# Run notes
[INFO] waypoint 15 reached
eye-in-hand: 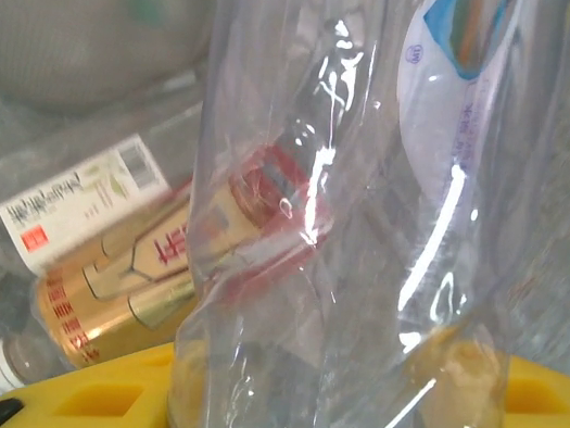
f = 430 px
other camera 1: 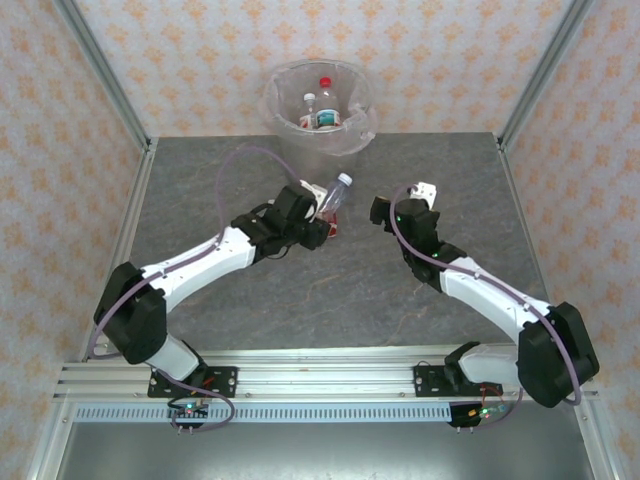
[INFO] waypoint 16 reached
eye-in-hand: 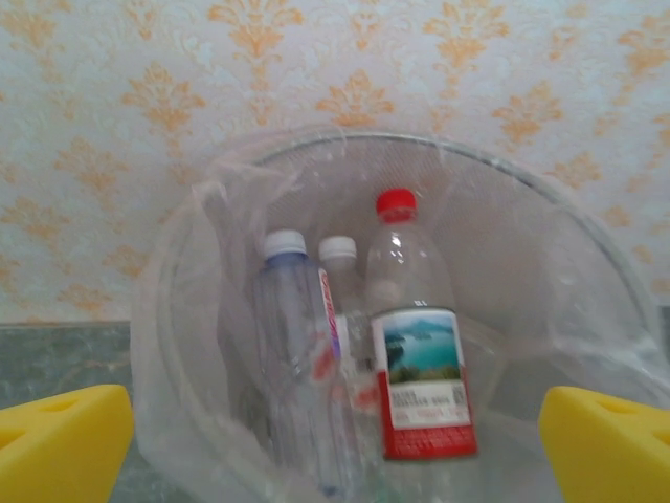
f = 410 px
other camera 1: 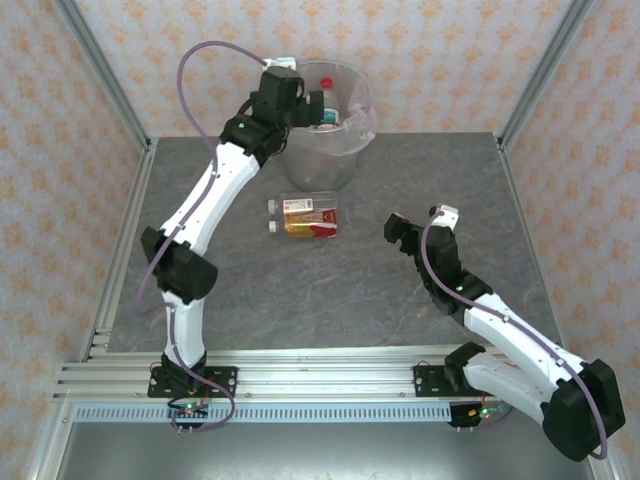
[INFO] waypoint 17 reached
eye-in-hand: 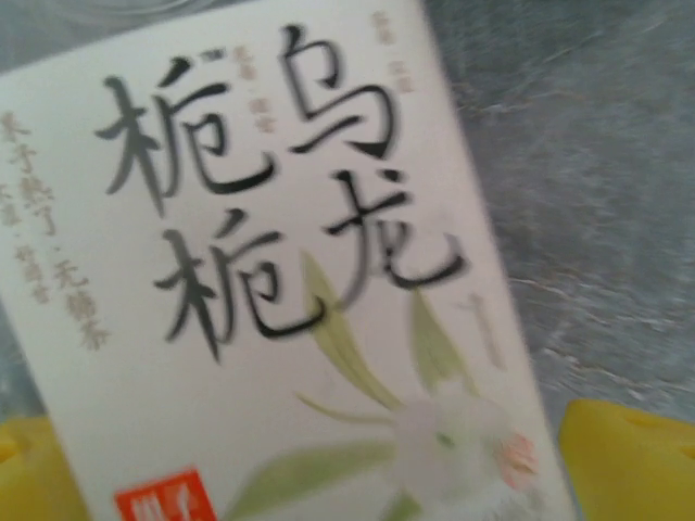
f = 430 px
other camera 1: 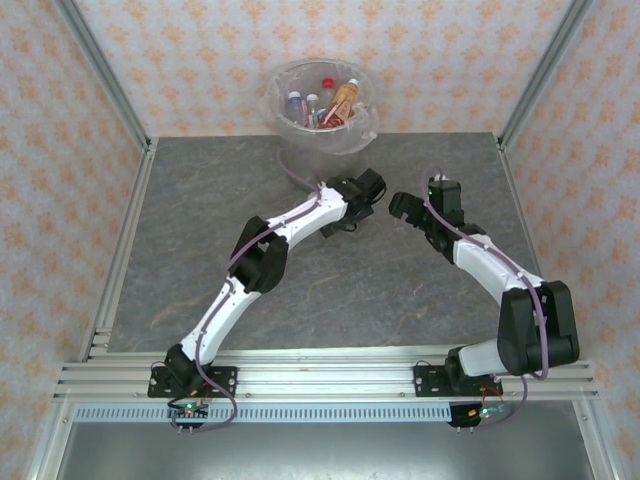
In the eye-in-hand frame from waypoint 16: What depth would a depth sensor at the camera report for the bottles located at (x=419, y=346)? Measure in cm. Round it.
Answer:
26
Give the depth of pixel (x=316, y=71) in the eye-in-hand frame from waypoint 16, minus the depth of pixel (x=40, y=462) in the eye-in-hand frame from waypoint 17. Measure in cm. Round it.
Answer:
23
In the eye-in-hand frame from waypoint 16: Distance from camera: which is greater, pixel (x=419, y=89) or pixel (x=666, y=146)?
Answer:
pixel (x=666, y=146)
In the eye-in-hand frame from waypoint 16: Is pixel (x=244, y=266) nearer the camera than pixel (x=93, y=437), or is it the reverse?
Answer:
pixel (x=93, y=437)
